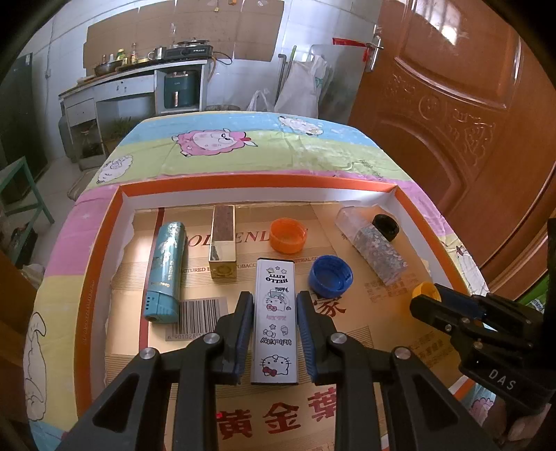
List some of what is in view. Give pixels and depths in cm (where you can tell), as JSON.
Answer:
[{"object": "white Hello Kitty tin", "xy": [276, 317], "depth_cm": 11.3}, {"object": "blue cap", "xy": [330, 276], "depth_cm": 14.9}, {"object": "green stool", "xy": [29, 180]}, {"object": "brown wooden door", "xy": [451, 104]}, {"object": "teal tube", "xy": [165, 272], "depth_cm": 12.3}, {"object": "kitchen counter", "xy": [138, 79]}]

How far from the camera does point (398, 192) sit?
22.1 cm

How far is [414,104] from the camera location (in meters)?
0.48

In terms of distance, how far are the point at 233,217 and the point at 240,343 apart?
0.10 meters

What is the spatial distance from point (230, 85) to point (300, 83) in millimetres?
740

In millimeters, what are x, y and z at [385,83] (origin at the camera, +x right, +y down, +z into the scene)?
(422, -616, 571)

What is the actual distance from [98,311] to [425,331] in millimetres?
247

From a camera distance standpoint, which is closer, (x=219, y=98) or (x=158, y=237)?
(x=158, y=237)

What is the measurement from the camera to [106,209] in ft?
0.55

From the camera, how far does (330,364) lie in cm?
6.9

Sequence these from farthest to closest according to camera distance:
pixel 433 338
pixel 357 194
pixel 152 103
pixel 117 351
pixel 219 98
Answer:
pixel 219 98 > pixel 152 103 > pixel 357 194 > pixel 433 338 > pixel 117 351

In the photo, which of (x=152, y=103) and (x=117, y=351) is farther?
(x=152, y=103)

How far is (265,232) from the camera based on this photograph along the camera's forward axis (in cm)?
17.8

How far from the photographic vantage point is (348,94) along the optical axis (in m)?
1.12

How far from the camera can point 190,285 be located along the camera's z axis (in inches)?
5.21

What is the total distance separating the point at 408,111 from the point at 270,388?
811mm

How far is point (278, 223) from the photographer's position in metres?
0.17

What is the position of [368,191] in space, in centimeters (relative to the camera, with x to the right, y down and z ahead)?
(10.4, -5.7, 22.0)
